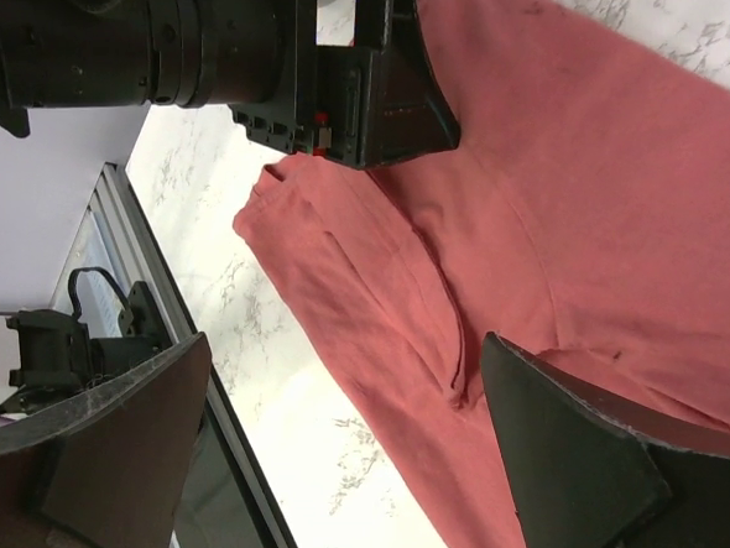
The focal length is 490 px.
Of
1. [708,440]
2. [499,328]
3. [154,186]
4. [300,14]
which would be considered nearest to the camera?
[708,440]

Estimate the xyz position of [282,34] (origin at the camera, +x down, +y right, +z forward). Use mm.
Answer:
(-102, -35, 206)

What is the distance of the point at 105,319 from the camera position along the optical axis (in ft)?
1.98

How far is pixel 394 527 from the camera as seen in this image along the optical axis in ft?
0.97

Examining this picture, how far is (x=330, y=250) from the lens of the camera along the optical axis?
1.148 ft

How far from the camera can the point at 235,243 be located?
1.411ft

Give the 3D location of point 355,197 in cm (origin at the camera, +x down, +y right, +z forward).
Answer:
(-5.1, -0.6, 32.0)

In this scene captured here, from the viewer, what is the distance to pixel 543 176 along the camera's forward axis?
25.1cm

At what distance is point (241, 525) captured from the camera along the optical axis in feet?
1.28

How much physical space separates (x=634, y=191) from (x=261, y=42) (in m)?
0.18

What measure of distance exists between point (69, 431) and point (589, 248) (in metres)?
0.23

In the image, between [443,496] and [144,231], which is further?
[144,231]

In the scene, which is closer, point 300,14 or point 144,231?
point 300,14

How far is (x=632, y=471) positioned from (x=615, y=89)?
210 millimetres

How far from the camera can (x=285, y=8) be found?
0.20 metres

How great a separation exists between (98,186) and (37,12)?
570mm

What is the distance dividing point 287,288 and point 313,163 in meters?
0.10

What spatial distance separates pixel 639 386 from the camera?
216mm

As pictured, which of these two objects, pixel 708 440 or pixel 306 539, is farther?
pixel 306 539

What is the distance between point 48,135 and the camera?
1.921ft

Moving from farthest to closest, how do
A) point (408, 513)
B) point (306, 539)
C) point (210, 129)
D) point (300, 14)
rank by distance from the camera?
point (210, 129) → point (306, 539) → point (408, 513) → point (300, 14)

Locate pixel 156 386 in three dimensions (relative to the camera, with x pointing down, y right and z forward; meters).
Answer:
(0.025, -0.047, 0.107)

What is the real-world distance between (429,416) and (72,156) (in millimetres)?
589
